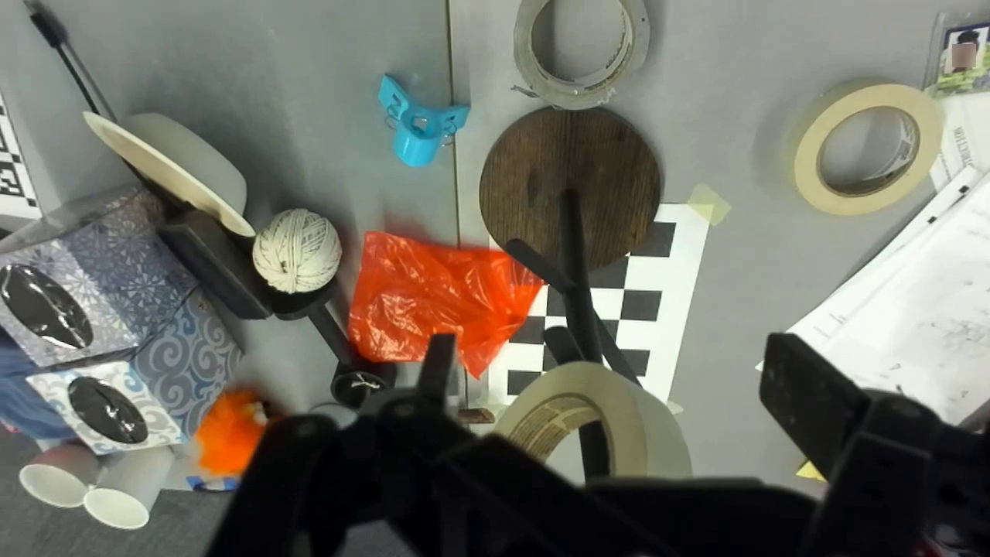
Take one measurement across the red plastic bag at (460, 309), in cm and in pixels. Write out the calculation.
Real size ≈ 18.4 cm
Opposite edges: (355, 293), (524, 320)
Size in pixels = sqrt((524 - 355)^2 + (320 - 293)^2) = 171 px
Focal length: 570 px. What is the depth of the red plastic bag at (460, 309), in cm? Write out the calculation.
Depth = focal length * real size / size in pixels = 570 * 18.4 / 171 = 61.3 cm
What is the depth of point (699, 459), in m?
0.745
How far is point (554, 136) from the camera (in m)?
0.516
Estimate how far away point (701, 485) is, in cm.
9.6
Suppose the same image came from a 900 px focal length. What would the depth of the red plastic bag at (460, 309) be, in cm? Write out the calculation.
Depth = focal length * real size / size in pixels = 900 * 18.4 / 171 = 96.8 cm
